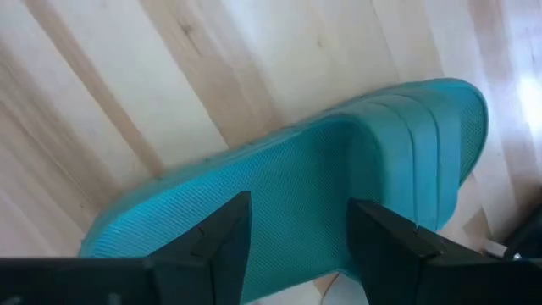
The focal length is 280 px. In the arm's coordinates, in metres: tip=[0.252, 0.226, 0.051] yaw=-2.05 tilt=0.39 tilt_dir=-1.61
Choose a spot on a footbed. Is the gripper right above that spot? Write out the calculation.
Footbed: at (296, 182)
Spot straight below the gripper: (264, 174)
Error right in the image: about 0.018 m
Error up in the image: about -0.005 m
Image right, in the arm's axes = (cos(yaw), sin(yaw)) = (cos(-2.05), sin(-2.05)) = (-0.461, -0.887)
Image up, in the arm's axes = (-sin(yaw), cos(yaw)) = (0.887, -0.461)
Move = error right * image right + error up * image up = 0.018 * (-0.461, -0.887) + (-0.005) * (0.887, -0.461) = (-0.013, -0.014) m
Goal = tip + move = (0.252, 0.226) + (-0.013, -0.014) = (0.239, 0.212) m
Distance to move = sqrt((-0.013)^2 + (-0.014)^2) = 0.019 m
Lined up (within 0.02 m)? 0.019 < 0.02, so yes
